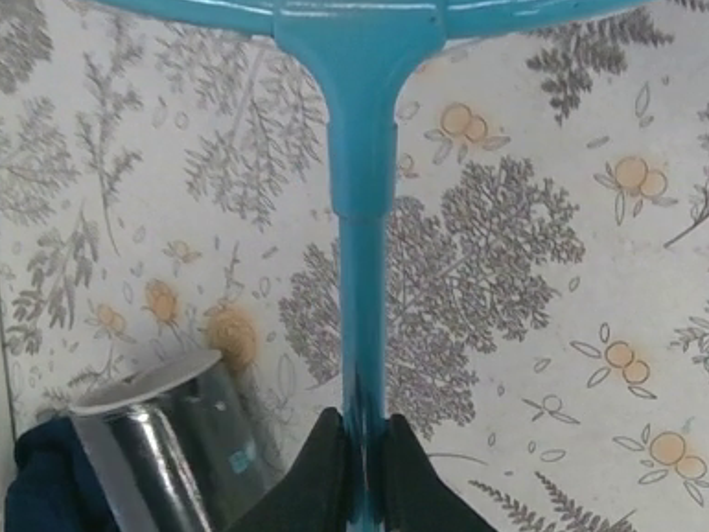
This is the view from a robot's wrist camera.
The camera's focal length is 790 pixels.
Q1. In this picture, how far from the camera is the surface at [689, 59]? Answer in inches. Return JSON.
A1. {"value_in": 9.0}

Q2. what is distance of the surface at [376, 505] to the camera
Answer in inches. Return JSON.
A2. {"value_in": 4.5}

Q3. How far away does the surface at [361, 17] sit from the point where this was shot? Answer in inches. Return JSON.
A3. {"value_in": 4.5}

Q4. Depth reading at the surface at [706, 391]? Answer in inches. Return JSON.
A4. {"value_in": 9.9}

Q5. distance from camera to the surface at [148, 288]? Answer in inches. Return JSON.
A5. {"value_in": 14.2}

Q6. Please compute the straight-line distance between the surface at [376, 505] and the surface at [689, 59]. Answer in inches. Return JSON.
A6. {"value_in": 6.9}

